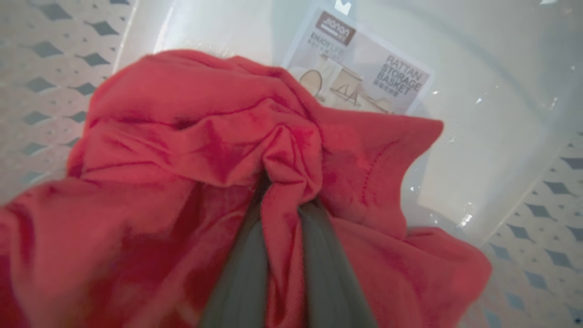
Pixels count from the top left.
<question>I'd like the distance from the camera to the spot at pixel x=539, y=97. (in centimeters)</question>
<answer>11.2 cm</answer>
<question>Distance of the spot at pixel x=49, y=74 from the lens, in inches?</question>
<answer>3.3 in</answer>
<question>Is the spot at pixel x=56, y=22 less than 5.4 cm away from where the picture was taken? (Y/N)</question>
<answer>N</answer>
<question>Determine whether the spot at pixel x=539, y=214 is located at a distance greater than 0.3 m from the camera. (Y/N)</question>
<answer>N</answer>
